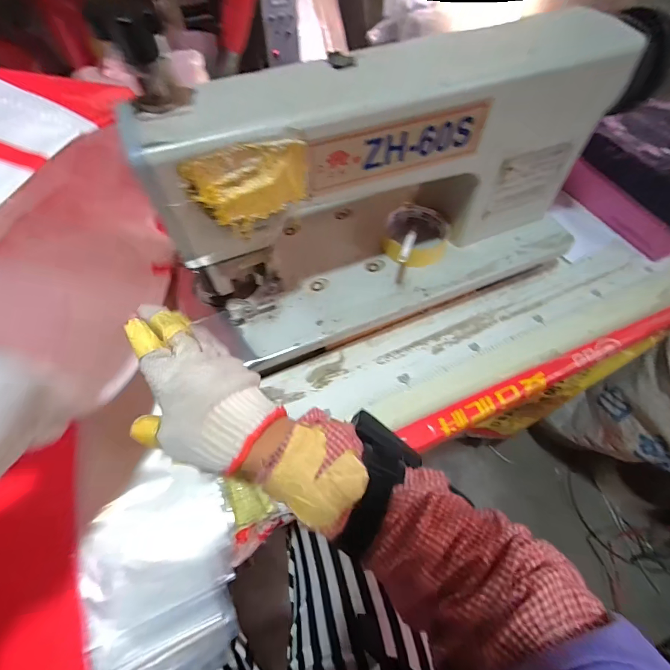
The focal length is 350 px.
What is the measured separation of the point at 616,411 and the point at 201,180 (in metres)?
0.92

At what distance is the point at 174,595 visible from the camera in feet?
0.98

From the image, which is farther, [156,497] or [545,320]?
[545,320]

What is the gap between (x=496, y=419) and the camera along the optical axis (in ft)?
2.62

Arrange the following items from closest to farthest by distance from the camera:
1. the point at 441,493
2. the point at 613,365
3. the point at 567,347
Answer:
the point at 441,493, the point at 567,347, the point at 613,365

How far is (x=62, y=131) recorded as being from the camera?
22.1 cm

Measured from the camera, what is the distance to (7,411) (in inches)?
7.35

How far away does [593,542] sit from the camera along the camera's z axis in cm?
99.7

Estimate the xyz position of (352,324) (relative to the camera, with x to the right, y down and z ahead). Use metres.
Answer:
(0.020, -0.013, 0.397)

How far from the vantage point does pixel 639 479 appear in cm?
93.3

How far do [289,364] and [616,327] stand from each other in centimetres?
42.0

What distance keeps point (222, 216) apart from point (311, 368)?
0.694 ft

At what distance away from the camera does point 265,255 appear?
13.91 inches

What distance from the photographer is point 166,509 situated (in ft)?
1.05

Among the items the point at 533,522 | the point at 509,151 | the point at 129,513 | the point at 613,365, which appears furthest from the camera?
the point at 533,522

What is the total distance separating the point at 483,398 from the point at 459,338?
0.08 metres

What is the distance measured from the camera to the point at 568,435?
0.91 metres

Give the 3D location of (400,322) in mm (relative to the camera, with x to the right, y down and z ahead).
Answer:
(86, -18, 460)

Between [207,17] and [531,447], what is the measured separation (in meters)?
2.20

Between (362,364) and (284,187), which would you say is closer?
(284,187)

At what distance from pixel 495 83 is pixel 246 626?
111.3cm

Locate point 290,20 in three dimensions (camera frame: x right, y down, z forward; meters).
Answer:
(-0.202, -1.436, 1.552)

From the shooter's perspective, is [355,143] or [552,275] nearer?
[355,143]
